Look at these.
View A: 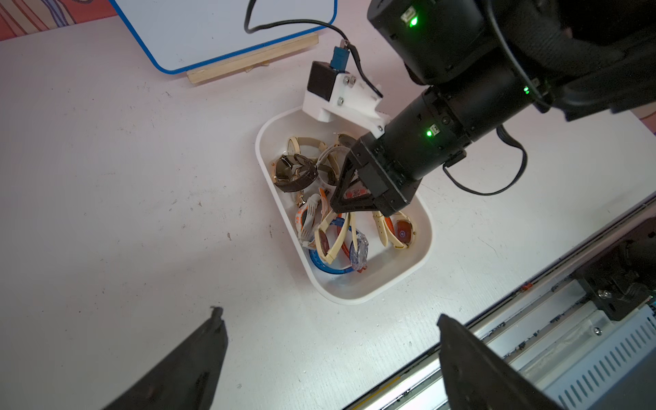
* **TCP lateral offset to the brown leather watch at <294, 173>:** 48 mm left
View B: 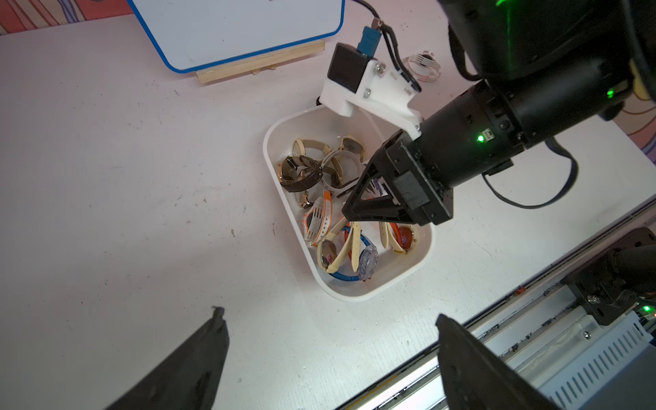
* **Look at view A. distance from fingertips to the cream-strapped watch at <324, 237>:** 202 mm
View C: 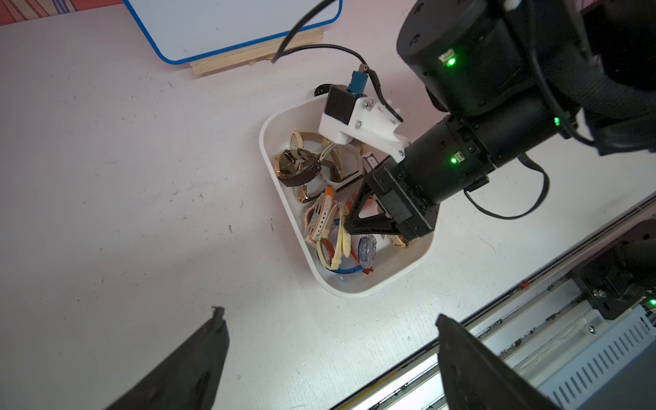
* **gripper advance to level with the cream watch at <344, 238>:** 163 mm
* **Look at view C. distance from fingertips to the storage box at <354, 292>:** 156 mm
